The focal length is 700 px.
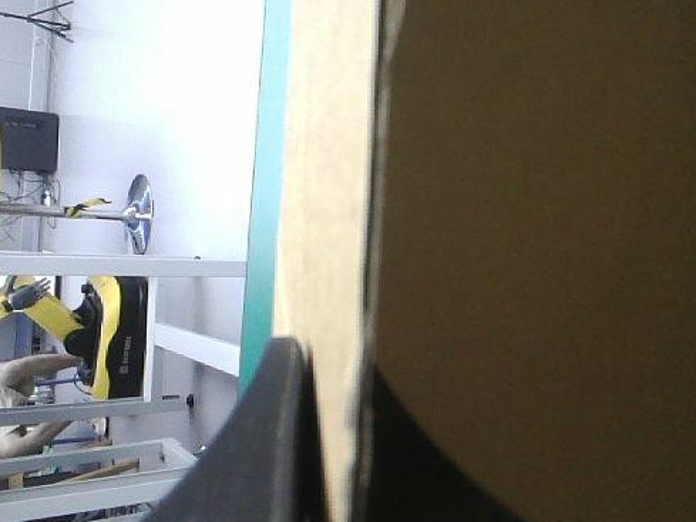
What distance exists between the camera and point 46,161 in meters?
4.405

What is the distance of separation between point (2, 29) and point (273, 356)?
5.202 metres

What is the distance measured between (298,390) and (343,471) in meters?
0.020

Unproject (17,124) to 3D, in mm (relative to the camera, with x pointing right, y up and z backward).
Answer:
(-2060, 853, -4273)

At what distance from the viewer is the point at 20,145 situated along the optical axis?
4302mm

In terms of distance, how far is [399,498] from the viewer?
0.243 ft

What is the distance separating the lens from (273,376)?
0.338ft

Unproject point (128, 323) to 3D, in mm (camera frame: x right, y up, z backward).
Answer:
(-896, -256, -2868)

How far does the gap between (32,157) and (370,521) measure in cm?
477.6

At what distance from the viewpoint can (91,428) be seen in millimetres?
3609

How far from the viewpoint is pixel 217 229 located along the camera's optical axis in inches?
104.00

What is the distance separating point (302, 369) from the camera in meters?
0.106

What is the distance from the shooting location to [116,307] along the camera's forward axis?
2828 millimetres

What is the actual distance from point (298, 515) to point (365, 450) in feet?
0.035

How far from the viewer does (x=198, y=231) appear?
277.0cm

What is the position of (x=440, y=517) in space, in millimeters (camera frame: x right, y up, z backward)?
(9, -24, -71)
